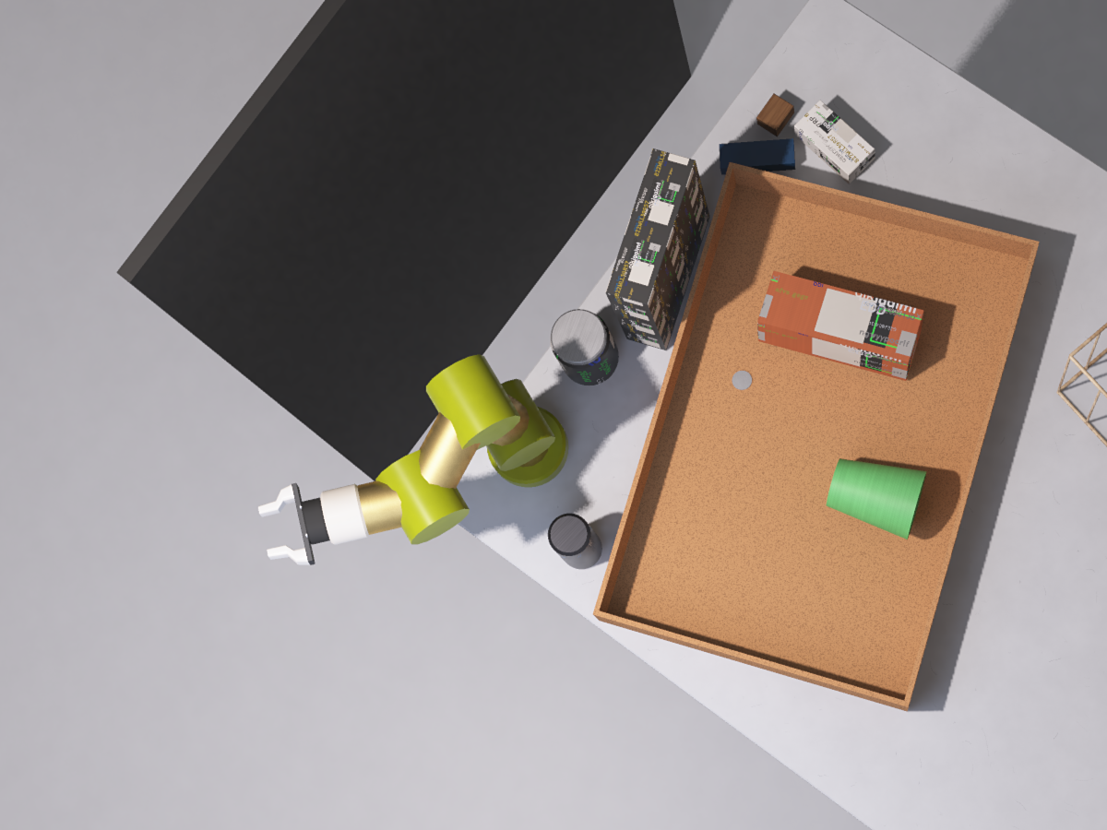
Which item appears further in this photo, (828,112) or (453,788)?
(453,788)

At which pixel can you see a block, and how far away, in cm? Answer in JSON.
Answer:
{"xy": [758, 155], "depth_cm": 318.0}

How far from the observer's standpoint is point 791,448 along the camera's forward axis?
3128mm

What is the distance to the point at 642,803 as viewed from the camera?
3.978m

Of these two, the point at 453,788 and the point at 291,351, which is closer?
the point at 291,351

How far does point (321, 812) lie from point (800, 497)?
4.200 ft

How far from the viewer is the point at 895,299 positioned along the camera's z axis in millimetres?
3147

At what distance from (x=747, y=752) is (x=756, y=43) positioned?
1196 mm

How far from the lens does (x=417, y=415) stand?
404.3cm

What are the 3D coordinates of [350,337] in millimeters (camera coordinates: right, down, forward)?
(-289, -109, 3512)

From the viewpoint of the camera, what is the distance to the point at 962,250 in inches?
123.94

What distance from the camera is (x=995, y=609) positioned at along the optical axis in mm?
3060

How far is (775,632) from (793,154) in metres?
0.613

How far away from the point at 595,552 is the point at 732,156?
1.789ft

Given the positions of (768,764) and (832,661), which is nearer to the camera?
(832,661)

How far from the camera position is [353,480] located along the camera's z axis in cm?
414.3

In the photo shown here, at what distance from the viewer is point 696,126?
4182mm

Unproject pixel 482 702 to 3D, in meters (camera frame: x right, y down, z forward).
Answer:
(-0.115, 0.470, 4.043)
